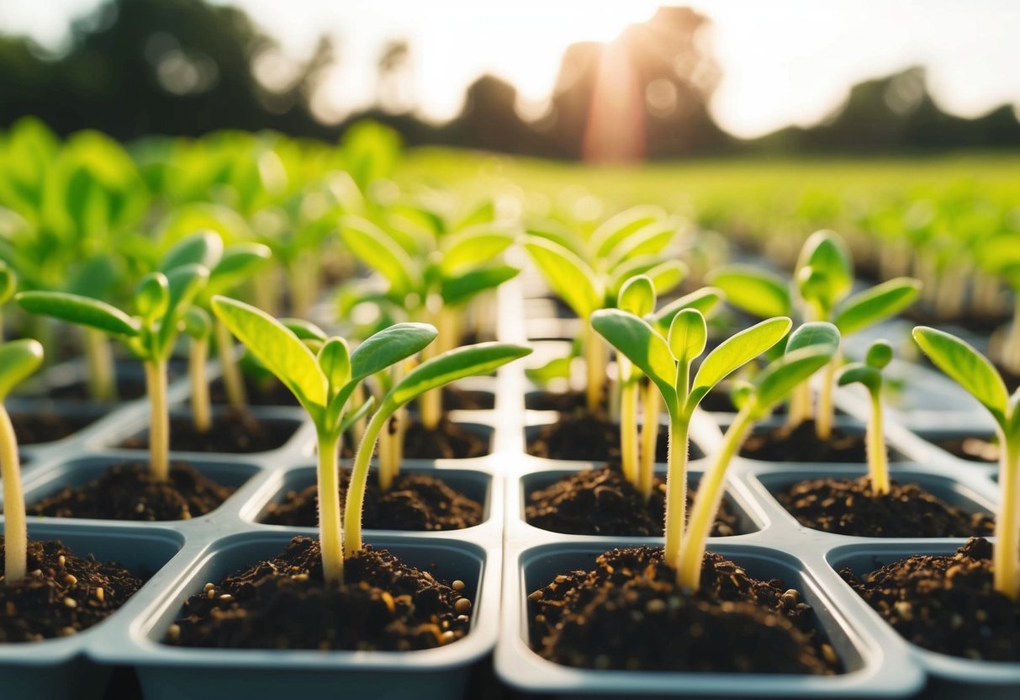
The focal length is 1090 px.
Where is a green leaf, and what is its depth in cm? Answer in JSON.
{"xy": [451, 369], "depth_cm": 17.7}
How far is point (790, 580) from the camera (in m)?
0.212
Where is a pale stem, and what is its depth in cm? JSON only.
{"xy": [709, 504], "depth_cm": 18.2}
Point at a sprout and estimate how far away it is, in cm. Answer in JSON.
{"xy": [335, 394], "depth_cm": 19.3}
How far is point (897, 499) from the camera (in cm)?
23.9
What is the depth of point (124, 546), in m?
0.224
